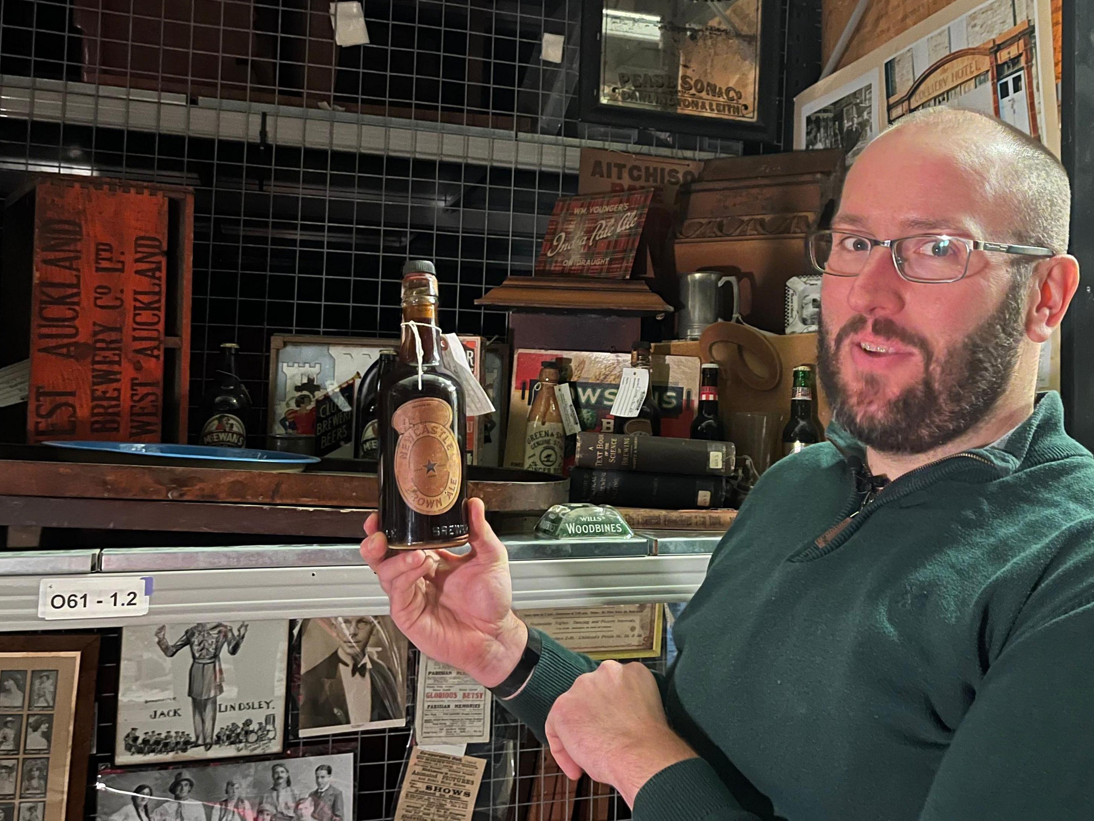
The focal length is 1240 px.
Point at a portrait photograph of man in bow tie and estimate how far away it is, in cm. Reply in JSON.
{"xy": [351, 674], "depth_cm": 153.0}
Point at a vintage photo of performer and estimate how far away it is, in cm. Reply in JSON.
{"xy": [201, 691], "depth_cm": 144.5}
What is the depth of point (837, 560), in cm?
99.7
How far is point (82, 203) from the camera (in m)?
1.33
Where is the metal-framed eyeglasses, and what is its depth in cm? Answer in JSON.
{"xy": [905, 254], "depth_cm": 99.3}
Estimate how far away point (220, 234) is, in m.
1.61
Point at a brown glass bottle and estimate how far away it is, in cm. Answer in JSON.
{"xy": [421, 430], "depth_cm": 103.3}
